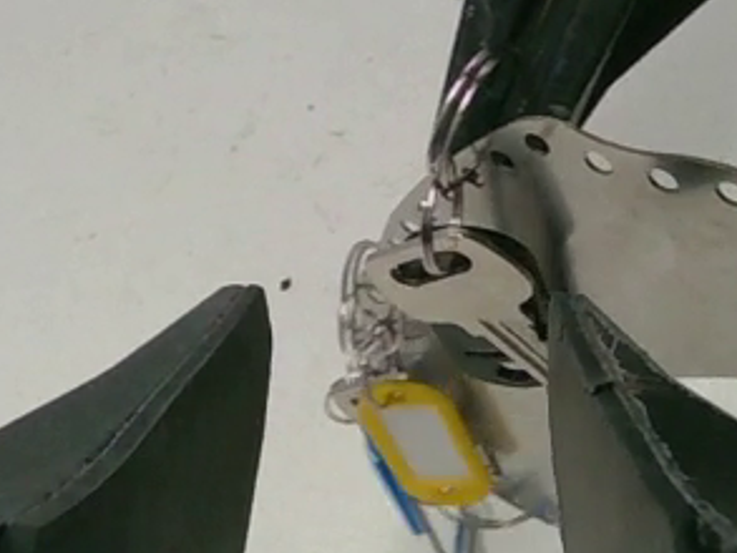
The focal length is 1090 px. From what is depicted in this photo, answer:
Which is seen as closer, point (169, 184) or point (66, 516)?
point (66, 516)

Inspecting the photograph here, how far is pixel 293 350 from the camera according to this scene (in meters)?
0.488

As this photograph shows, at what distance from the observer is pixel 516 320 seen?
0.163 metres

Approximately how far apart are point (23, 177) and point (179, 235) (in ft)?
0.417

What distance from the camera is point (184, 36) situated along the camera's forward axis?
663 mm

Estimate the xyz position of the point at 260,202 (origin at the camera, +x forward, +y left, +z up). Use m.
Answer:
(0.554, 0.054, 0.038)

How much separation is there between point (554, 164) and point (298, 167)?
0.414m

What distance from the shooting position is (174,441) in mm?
101

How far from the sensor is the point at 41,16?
731 millimetres

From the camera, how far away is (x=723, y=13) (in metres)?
0.533

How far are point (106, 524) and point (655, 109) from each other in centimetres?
46.3

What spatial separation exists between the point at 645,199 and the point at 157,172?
0.470m

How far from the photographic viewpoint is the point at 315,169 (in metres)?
0.555

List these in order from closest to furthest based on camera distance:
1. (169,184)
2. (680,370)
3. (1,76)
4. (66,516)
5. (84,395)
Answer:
(66,516) < (84,395) < (680,370) < (169,184) < (1,76)

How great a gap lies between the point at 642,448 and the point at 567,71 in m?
0.081

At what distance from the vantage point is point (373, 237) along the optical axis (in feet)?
1.687

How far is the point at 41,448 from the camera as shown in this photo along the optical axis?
9.2cm

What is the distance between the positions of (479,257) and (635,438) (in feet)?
0.224

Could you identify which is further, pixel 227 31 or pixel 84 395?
pixel 227 31

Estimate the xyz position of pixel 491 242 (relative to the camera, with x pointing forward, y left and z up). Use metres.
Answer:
(0.156, -0.018, 0.005)

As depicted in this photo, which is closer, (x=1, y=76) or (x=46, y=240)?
(x=46, y=240)

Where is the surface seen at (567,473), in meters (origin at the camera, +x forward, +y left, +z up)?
(0.119, -0.022, -0.021)

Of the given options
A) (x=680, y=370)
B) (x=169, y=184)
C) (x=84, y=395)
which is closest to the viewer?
(x=84, y=395)
